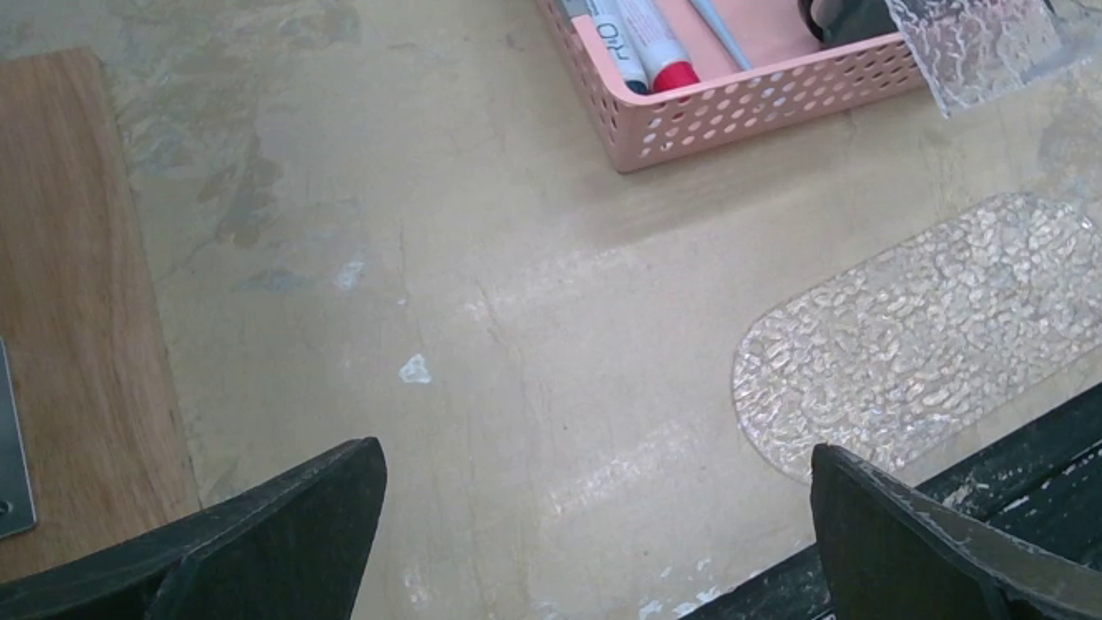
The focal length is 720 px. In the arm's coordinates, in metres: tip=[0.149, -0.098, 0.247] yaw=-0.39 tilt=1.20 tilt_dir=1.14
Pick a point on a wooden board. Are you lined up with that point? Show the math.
Wooden board: at (32, 263)
Spot straight below the gripper: (558, 547)
Error right in the image ≈ -0.283 m
Error up in the image ≈ 0.137 m
Image right, in the arm's axes = (cos(yaw), sin(yaw)) = (cos(-0.39), sin(-0.39)) = (0.925, -0.380)
Image up, in the arm's axes = (-sin(yaw), cos(yaw)) = (0.380, 0.925)
Move = error right × image right + error up × image up = -0.283 × (0.925, -0.380) + 0.137 × (0.380, 0.925) = (-0.210, 0.234) m
Goal = tip + move = (0.149, -0.098) + (-0.210, 0.234) = (-0.061, 0.136) m
Distance to move = √((-0.210)² + 0.234²) = 0.314 m
Lined up (within 0.02 m)? 0.314 ≥ 0.02, so no
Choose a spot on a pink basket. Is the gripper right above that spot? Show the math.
Pink basket: at (810, 83)
Spot straight below the gripper: (558, 547)
Error right in the image ≈ 0.139 m
Error up in the image ≈ 0.268 m
Image right, in the arm's axes = (cos(yaw), sin(yaw)) = (cos(-0.39), sin(-0.39)) = (0.925, -0.380)
Image up, in the arm's axes = (-sin(yaw), cos(yaw)) = (0.380, 0.925)
Move = error right × image right + error up × image up = 0.139 × (0.925, -0.380) + 0.268 × (0.380, 0.925) = (0.230, 0.195) m
Goal = tip + move = (0.149, -0.098) + (0.230, 0.195) = (0.379, 0.097) m
Distance to move = √(0.230² + 0.195²) = 0.302 m
Lined up (within 0.02 m)? 0.302 ≥ 0.02, so no
